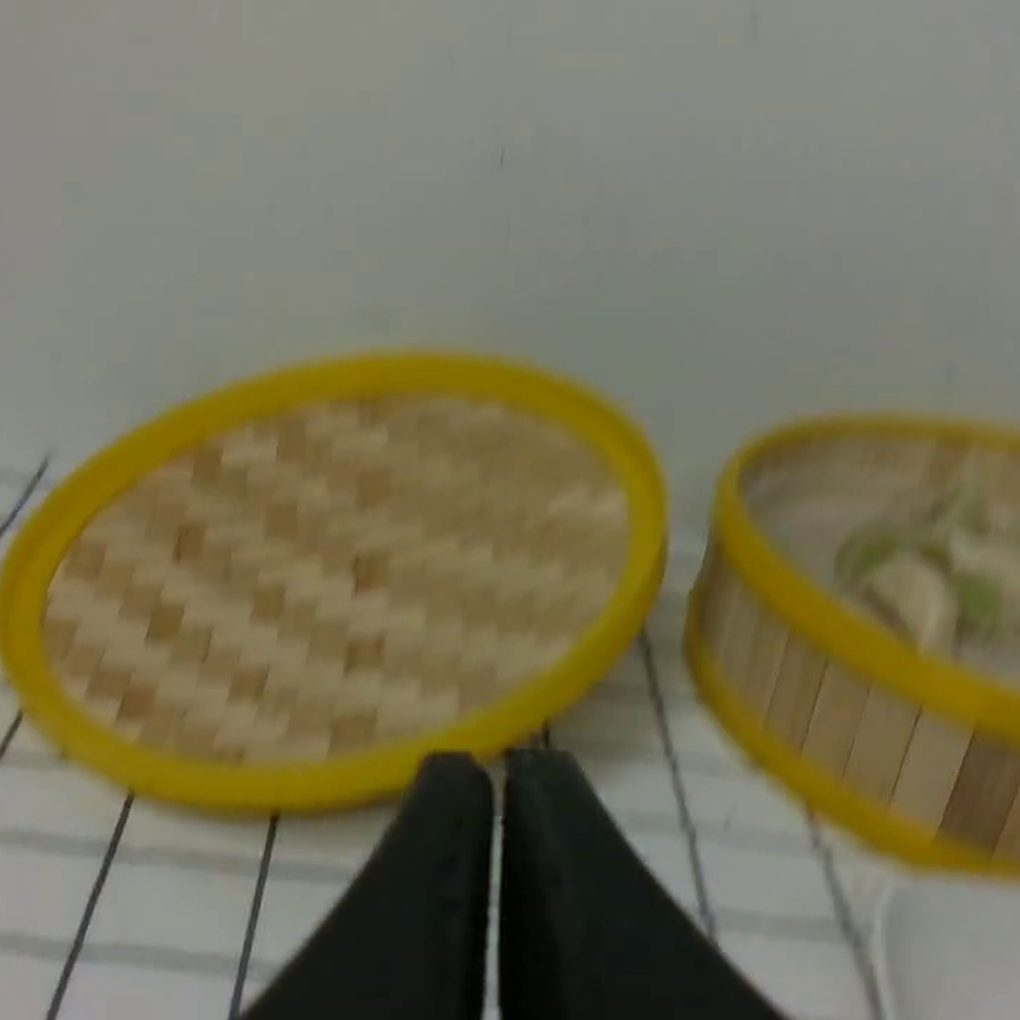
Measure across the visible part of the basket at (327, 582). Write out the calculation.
Real size ≈ 25.3 cm
Edge pixels: (11, 683), (660, 481)
Size in pixels = √((660 - 11)² + (683 - 481)²) = 680 px
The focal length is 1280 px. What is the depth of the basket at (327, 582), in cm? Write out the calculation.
Distance from the camera = focal length × real size / size in pixels = 1280 × 25.3 / 680 = 47.6 cm
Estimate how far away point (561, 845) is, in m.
0.095
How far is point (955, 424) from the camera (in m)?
0.625
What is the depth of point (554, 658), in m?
0.442
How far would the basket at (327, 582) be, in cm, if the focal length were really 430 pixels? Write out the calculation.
Distance from the camera = focal length × real size / size in pixels = 430 × 25.3 / 680 = 16.0 cm
